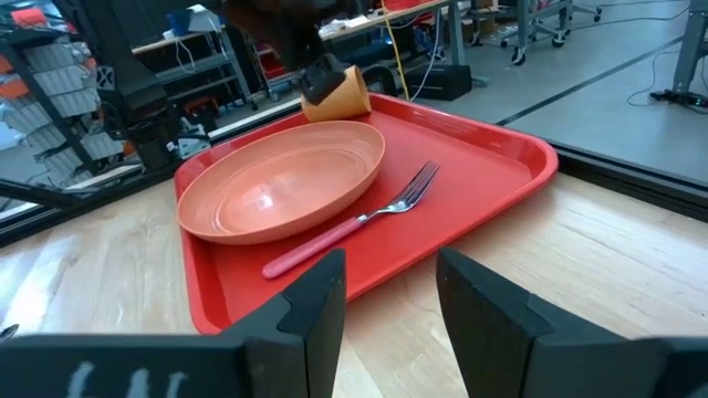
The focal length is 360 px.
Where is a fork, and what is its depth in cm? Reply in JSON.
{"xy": [406, 199], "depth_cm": 35.1}
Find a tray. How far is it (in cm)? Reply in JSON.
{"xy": [498, 161], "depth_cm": 37.5}
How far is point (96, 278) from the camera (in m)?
0.382
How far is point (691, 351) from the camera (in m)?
0.034
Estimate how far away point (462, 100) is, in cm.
288.1
